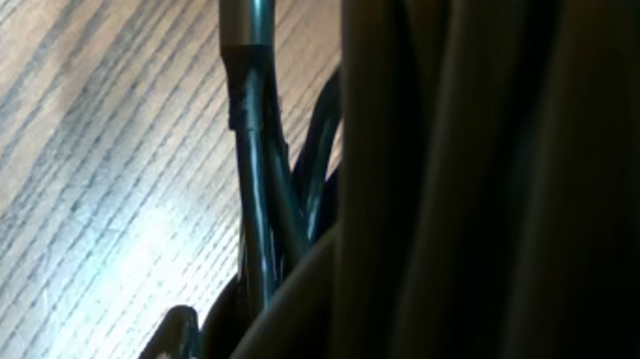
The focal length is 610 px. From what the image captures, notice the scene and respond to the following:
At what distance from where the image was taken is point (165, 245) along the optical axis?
0.806 feet

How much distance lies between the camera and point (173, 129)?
236 millimetres

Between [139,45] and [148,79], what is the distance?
0.53 inches

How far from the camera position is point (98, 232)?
0.739ft

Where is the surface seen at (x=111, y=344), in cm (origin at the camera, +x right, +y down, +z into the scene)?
(-8.3, 6.6, 23.9)

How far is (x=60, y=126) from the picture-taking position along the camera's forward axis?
0.680 feet

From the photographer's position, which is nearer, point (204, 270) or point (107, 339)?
point (107, 339)

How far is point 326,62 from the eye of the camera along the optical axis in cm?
28.1

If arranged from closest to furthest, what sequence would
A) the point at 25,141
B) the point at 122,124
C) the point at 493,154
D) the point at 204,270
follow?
1. the point at 493,154
2. the point at 25,141
3. the point at 122,124
4. the point at 204,270

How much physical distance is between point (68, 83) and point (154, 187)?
54 millimetres

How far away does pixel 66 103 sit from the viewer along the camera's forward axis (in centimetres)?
20.7

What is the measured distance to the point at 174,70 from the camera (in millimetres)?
232

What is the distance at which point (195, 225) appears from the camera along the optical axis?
253 millimetres

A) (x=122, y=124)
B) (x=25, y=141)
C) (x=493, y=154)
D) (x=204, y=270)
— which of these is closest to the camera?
(x=493, y=154)

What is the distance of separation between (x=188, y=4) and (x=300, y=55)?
0.197 ft

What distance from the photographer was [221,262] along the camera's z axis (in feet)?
0.873

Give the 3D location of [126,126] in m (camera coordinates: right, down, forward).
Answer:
(-0.074, -0.020, 0.223)

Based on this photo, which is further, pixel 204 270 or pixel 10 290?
pixel 204 270

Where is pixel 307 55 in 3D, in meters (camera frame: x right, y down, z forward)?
(-0.006, -0.056, 0.272)

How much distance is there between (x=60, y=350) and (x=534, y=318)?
21.0cm

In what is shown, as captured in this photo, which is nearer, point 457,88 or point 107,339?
point 457,88

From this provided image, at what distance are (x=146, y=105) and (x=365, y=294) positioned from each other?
0.597ft
